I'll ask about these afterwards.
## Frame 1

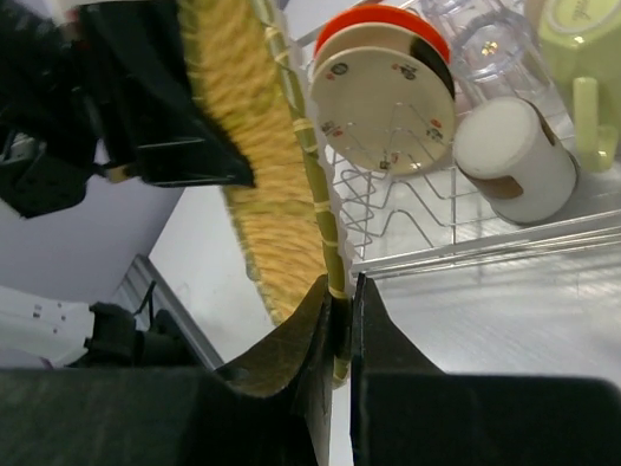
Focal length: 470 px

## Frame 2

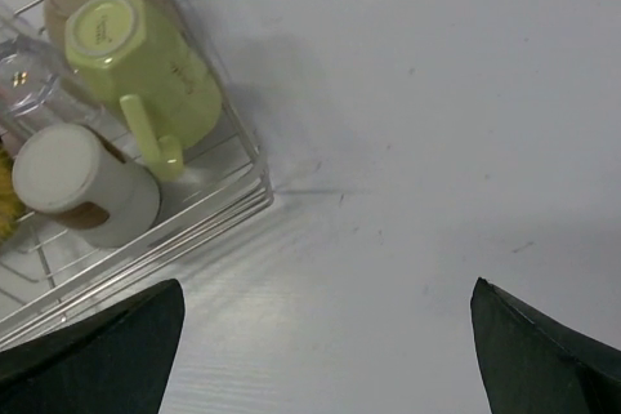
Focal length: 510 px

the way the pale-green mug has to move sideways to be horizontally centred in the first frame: left.
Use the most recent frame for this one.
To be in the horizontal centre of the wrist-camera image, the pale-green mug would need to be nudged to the right.
